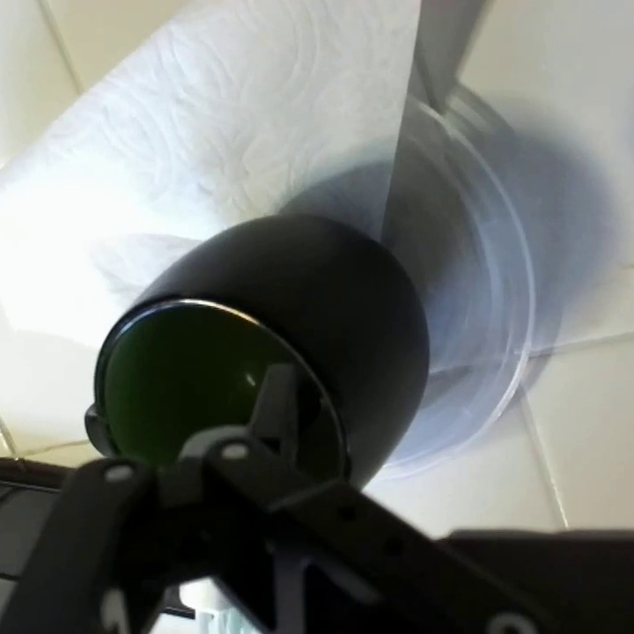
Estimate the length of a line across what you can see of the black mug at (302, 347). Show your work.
True size ≈ 10.7 cm
Edges: (113, 328), (428, 360)
Apparent size = √((428 − 113)² + (360 − 328)²) = 317 px
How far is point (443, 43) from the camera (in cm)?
24.0
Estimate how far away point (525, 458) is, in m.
0.285
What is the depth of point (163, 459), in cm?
21.0
